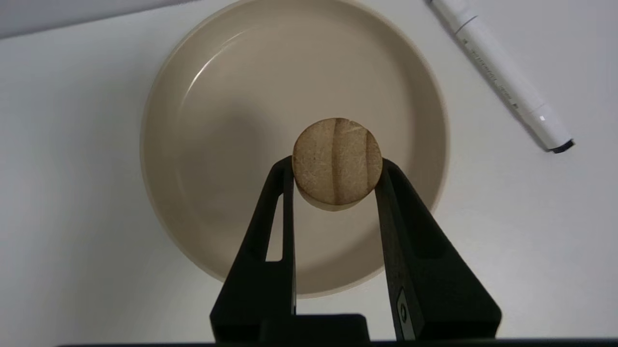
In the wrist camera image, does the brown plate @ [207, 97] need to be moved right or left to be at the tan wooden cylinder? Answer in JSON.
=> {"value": "right"}
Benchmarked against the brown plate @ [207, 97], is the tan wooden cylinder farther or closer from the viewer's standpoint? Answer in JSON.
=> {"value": "closer"}
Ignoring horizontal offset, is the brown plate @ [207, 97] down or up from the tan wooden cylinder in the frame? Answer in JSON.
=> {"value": "up"}
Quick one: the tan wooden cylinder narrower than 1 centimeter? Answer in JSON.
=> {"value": false}
